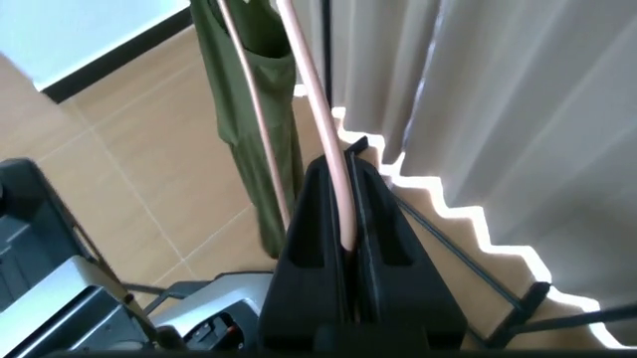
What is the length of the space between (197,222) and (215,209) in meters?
0.08

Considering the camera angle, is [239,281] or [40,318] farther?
[239,281]

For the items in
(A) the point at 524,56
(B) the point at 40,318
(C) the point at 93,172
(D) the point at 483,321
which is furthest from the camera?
(C) the point at 93,172

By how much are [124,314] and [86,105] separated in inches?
58.84

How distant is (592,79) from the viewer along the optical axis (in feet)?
1.70

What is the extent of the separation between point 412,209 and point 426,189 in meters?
0.09

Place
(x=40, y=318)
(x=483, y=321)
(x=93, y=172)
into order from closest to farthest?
(x=40, y=318)
(x=483, y=321)
(x=93, y=172)

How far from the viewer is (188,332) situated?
0.74 meters

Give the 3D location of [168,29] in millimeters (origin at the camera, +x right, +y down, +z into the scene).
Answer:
(-747, -757, 1608)

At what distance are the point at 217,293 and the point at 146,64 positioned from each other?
1.29 m

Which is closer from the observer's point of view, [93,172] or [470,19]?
[470,19]

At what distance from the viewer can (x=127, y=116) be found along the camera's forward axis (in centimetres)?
142.6

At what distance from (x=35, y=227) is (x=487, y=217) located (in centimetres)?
109.0

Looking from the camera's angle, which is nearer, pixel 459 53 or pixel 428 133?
pixel 459 53

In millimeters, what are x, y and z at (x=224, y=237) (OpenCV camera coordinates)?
(-323, 200, 1123)

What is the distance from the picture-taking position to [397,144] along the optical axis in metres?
1.09

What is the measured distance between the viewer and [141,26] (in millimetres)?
1568

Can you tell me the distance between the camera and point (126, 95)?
147.9 cm

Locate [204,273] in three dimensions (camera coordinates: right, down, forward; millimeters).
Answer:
(-377, 315, 1076)

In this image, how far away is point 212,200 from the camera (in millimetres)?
1193

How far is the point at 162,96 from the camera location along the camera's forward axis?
1.45 metres

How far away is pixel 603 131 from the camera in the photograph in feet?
1.80

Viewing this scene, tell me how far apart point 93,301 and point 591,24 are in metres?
0.76
